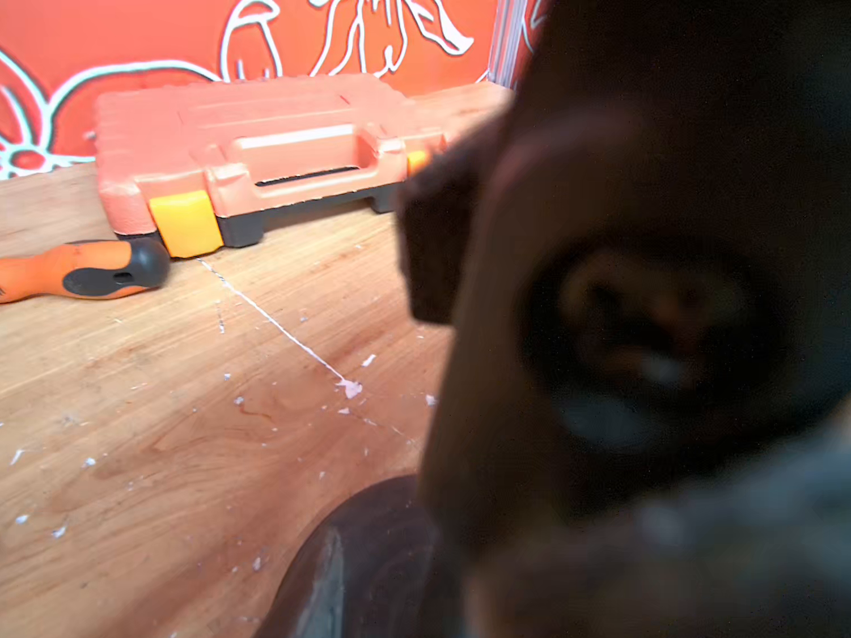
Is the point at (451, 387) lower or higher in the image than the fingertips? higher
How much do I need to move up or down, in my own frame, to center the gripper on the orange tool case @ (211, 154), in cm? 7 up
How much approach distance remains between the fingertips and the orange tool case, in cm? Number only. 22
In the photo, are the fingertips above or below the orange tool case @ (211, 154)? below
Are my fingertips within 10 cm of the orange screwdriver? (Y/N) N
